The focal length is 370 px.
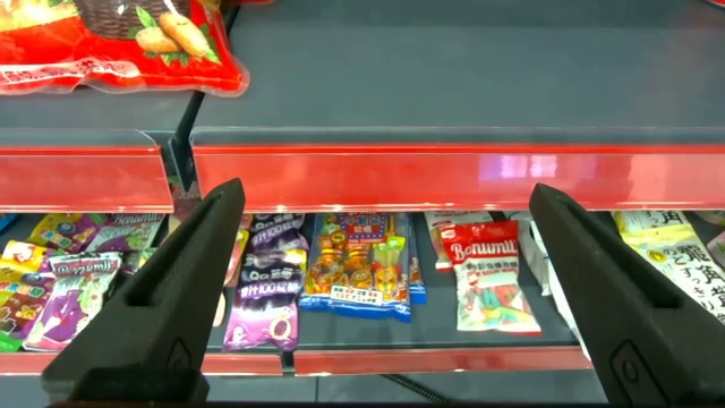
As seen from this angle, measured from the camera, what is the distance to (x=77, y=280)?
0.547m

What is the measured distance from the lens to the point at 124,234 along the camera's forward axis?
0.618 m

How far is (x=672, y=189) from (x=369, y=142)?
0.600 ft

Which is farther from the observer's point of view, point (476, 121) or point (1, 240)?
point (1, 240)

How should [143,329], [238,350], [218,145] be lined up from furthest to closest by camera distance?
[238,350] → [218,145] → [143,329]

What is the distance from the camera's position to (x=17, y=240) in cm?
59.2

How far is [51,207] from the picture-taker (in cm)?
21.3

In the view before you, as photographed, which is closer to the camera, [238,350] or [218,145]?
[218,145]

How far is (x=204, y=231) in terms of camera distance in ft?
0.319

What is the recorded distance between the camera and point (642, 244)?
600 millimetres

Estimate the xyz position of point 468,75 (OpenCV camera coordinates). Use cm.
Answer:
(6.8, -8.5, 23.6)

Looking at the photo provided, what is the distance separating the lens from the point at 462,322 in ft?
1.733

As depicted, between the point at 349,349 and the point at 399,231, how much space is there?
0.194 m

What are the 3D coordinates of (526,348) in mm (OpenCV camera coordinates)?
(229, 196, 515)

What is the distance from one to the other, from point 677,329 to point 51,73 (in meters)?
0.305

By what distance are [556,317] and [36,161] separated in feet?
1.965

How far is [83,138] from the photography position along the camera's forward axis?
19.8 centimetres

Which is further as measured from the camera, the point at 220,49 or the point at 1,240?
the point at 1,240

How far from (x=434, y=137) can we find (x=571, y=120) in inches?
3.19

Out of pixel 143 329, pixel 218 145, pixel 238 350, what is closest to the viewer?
pixel 143 329

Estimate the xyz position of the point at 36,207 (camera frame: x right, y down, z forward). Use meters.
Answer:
(-0.189, 0.000, 0.212)

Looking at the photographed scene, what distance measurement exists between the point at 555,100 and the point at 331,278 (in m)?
0.395

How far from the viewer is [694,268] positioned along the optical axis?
570mm
